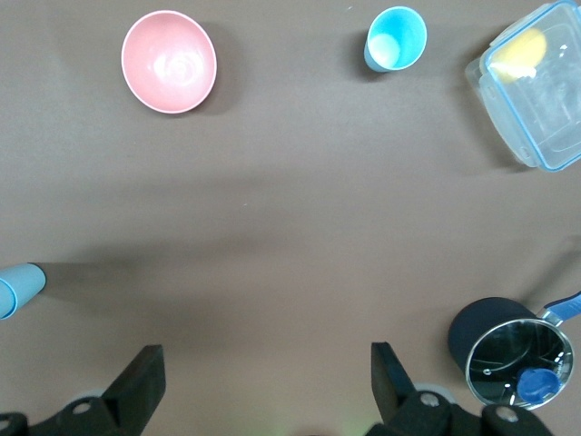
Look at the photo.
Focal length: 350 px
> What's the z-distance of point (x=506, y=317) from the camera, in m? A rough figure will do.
0.56 meters.
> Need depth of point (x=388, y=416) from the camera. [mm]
118 millimeters.
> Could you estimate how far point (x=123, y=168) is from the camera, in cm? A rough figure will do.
58 centimeters.
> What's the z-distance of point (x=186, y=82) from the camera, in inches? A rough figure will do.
21 inches.
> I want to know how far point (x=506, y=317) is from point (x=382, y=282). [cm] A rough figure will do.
20 centimeters.
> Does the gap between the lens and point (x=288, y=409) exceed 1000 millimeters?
No.
